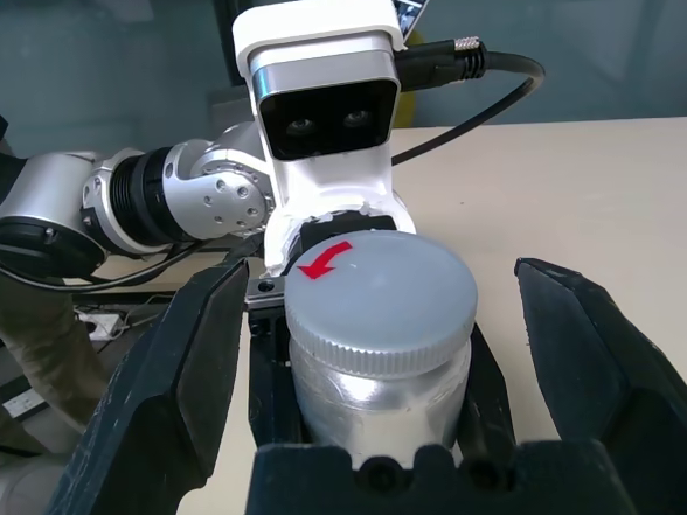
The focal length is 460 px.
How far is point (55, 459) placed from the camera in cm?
39.1

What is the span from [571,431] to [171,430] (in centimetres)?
7.6

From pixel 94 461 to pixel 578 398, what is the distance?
0.08 m

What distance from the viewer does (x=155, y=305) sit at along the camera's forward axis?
96.1cm

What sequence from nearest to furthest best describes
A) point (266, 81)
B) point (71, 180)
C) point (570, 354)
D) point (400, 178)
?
point (570, 354) → point (266, 81) → point (71, 180) → point (400, 178)

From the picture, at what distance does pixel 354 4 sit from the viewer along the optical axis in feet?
0.48

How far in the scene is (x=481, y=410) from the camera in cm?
11.9

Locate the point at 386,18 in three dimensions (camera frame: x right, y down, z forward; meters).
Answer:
(0.014, -0.076, 0.145)

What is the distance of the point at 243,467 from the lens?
0.24 m

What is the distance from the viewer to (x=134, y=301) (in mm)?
954

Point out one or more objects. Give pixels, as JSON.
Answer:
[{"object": "cap", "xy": [382, 290]}]

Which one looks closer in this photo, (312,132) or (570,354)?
(570,354)

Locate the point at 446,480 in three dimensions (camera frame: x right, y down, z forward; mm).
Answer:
(13, 29, 60)

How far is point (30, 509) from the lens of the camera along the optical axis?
36.4cm

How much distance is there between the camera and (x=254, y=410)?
12.2 centimetres

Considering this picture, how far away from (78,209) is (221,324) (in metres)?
0.20

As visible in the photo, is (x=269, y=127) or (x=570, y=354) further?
(x=269, y=127)

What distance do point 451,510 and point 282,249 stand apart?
12.8 cm
